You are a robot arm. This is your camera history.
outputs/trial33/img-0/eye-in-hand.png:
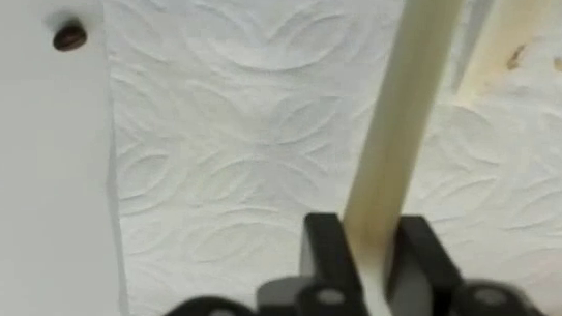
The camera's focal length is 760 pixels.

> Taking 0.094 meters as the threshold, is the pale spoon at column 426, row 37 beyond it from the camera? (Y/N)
Y
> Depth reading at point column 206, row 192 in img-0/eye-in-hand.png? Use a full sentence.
The camera's distance to point column 206, row 192 in img-0/eye-in-hand.png comes out to 0.253 meters.
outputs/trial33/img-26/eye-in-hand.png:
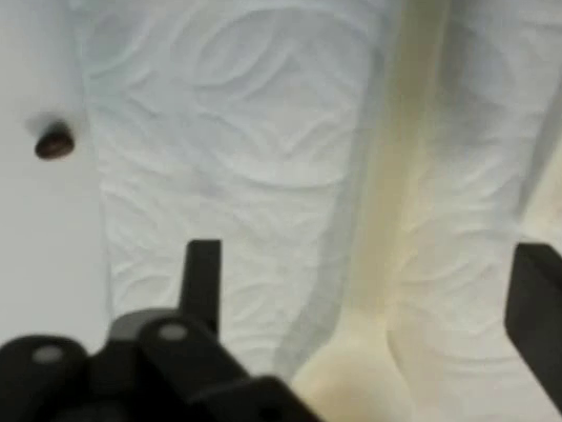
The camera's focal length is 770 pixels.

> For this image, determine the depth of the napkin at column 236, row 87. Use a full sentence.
The range from the camera to the napkin at column 236, row 87 is 0.170 meters.
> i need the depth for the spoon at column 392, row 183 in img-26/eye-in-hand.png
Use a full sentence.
The z-distance from the camera to the spoon at column 392, row 183 in img-26/eye-in-hand.png is 0.181 meters.
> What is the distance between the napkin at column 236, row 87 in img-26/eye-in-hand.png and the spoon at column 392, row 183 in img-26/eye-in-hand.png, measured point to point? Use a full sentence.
The estimated distance from the spoon at column 392, row 183 in img-26/eye-in-hand.png to the napkin at column 236, row 87 in img-26/eye-in-hand.png is 0.043 meters.
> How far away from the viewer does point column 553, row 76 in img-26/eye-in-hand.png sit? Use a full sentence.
The distance between the lens and point column 553, row 76 in img-26/eye-in-hand.png is 0.159 meters.
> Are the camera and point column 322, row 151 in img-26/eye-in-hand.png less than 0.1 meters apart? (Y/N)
N
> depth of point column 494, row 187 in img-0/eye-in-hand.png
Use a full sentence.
Point column 494, row 187 in img-0/eye-in-hand.png appears at a camera distance of 0.243 meters.
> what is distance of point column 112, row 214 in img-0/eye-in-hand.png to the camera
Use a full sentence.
Point column 112, row 214 in img-0/eye-in-hand.png sits 0.264 meters from the camera.
